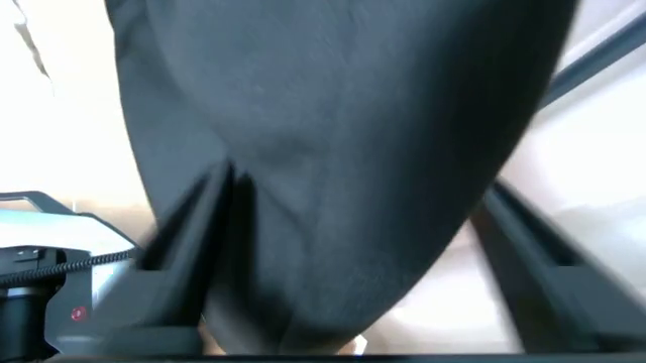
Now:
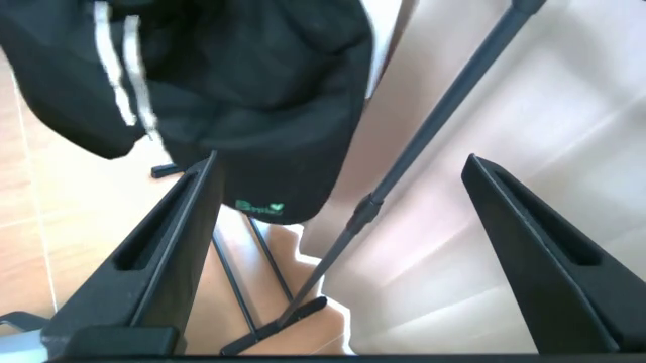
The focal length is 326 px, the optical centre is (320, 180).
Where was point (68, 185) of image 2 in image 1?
[106, 85]
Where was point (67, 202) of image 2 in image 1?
[102, 102]
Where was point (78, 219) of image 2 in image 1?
[109, 121]
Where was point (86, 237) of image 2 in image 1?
[113, 141]
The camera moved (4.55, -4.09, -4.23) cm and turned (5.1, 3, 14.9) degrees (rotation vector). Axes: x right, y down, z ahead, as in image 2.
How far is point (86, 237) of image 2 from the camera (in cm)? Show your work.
In image 1: (113, 141)
Lens distortion: small
With the camera's turn undone = (113, 141) rotated by (-5.1, -3, -14.9) degrees = (89, 228)
Shift in y = 228 − 237 = -9 px, too small to triangulate
Estimated depth ≈ 109.7 cm
